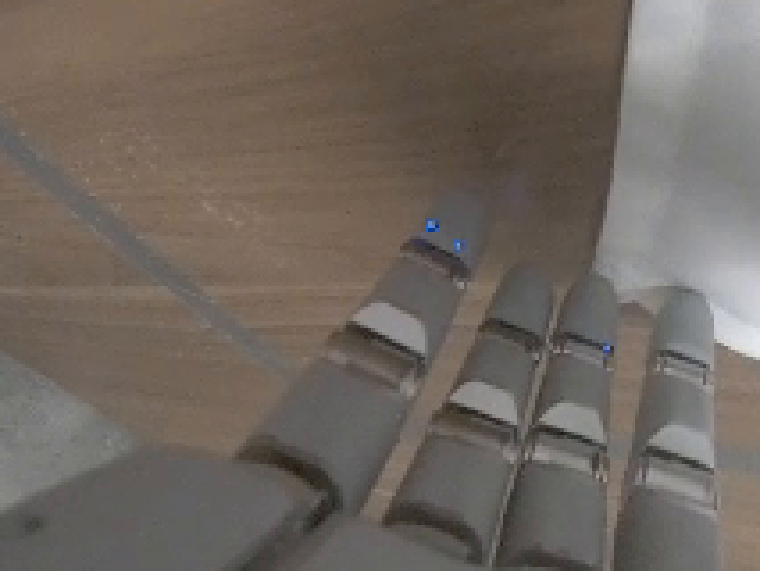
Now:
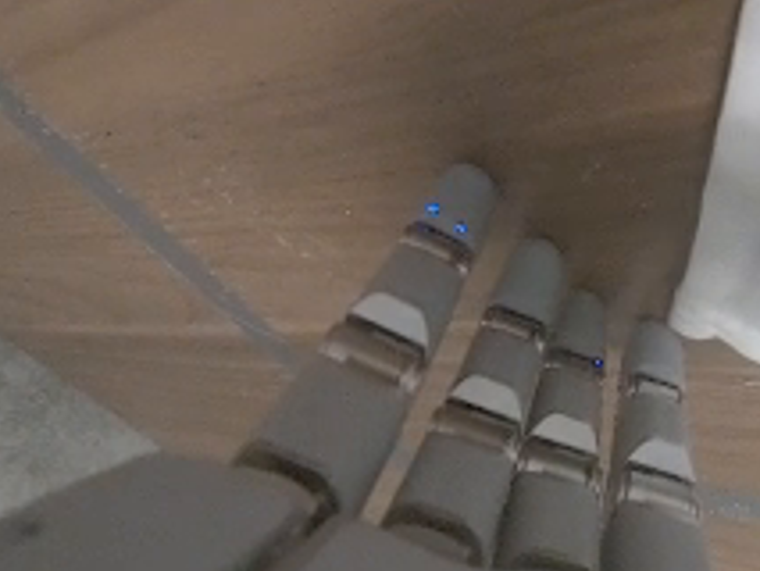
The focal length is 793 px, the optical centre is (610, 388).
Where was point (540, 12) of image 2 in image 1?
[449, 2]
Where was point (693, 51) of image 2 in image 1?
[592, 42]
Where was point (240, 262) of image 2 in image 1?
[169, 227]
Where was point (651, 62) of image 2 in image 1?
[554, 50]
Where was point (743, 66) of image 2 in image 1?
[638, 56]
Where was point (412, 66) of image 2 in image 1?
[330, 46]
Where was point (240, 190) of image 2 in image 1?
[166, 159]
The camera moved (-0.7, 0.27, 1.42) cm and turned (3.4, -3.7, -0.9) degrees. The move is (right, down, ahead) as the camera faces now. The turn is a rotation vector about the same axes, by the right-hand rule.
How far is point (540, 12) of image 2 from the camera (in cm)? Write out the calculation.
Match in image 1: (449, 2)
Lens distortion: small, but non-square pixels can throw off triangulation
Estimated depth ≈ 13.6 cm
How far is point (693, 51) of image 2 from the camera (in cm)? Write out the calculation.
Match in image 1: (592, 42)
Lens distortion: small, but non-square pixels can throw off triangulation
Estimated depth ≈ 13.1 cm
